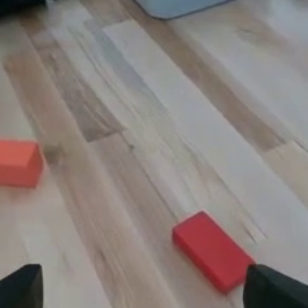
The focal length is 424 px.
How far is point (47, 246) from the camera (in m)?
0.341
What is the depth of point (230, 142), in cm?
39.0
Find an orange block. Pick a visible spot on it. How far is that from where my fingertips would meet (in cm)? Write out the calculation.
Where the fingertips would meet: pixel (148, 283), depth ~ 10.9 cm
Orange block: pixel (4, 160), depth ~ 36.3 cm
Ahead = object depth - fingertip depth = 36.3 - 10.9 = 25.4 cm
Right of the fingertips ~ -9.9 cm
Down from the fingertips ~ -6.2 cm
Total distance = sqrt(ahead**2 + right**2 + down**2) = sqrt(25.4**2 + (-9.9)**2 + (-6.2)**2) = 28.0 cm
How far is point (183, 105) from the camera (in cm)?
42.7
